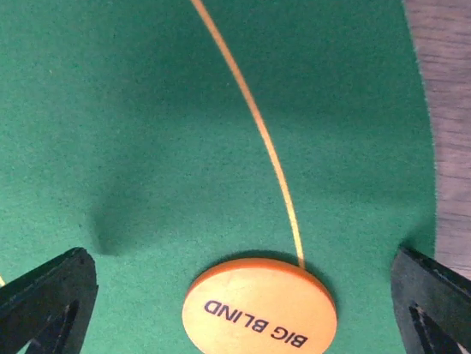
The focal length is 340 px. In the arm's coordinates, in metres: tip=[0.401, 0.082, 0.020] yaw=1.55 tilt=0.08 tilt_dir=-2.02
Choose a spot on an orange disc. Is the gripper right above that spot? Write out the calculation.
Orange disc: at (253, 306)
Going straight down, the gripper lands at: (243, 268)
Error right in the picture ≈ 0.003 m
Error up in the picture ≈ -0.014 m
Picture right, in the arm's axes = (cos(yaw), sin(yaw)) = (cos(1.55), sin(1.55)) = (0.021, 1.000)
Picture up, in the arm's axes = (-sin(yaw), cos(yaw)) = (-1.000, 0.021)
Move = error right × picture right + error up × picture up = 0.003 × (0.021, 1.000) + (-0.014) × (-1.000, 0.021) = (0.014, 0.003) m
Target = tip + move = (0.401, 0.082) + (0.014, 0.003) = (0.415, 0.085) m
Length of the move = √(0.014² + 0.003²) = 0.014 m
Lined up (within 0.02 m)? 0.014 < 0.02, so yes
